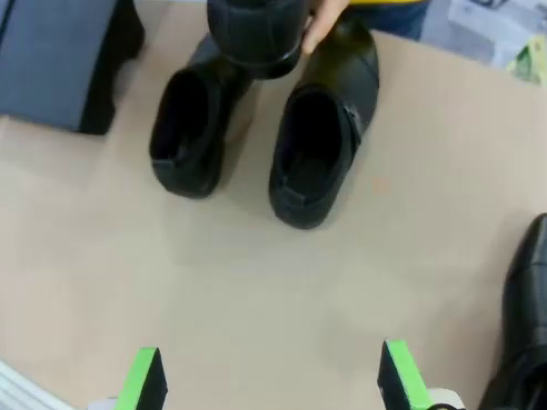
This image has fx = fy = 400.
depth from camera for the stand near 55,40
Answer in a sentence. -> The camera's distance to the stand near 55,40 comes out to 0.461m.
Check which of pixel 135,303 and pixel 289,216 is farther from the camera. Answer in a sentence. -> Of pixel 135,303 and pixel 289,216, the more distant from the viewpoint is pixel 135,303.
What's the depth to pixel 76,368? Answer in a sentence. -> From the lens, pixel 76,368 is about 0.456m away.
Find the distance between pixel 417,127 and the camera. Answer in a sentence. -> Pixel 417,127 lies at roughly 0.457m from the camera.
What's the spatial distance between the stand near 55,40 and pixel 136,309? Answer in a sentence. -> The estimated distance from pixel 136,309 to the stand near 55,40 is 0.375m.
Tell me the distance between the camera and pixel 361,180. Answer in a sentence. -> The camera sees pixel 361,180 at a depth of 0.453m.
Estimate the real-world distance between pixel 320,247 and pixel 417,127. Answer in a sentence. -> Taking depth into account, pixel 320,247 and pixel 417,127 are 0.185m apart.
